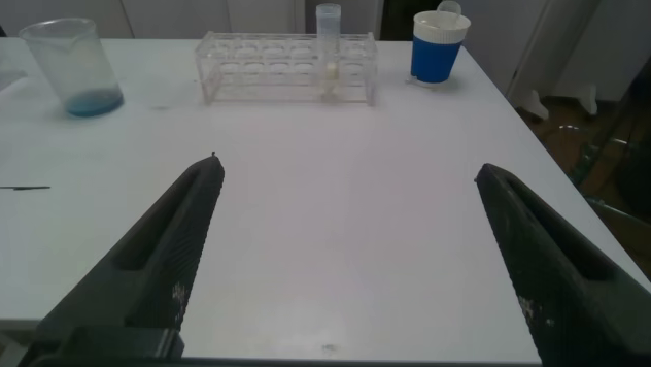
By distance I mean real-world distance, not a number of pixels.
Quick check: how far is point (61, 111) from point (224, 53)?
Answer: 24.0 cm
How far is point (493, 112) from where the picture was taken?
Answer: 46.1 cm
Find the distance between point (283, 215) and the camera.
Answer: 32.2 cm
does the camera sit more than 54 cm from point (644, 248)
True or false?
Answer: true
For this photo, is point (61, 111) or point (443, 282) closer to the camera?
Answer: point (443, 282)
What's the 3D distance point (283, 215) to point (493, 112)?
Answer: 33.1 cm
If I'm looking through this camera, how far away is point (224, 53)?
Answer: 45.4 cm
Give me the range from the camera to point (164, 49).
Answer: 60.5 cm
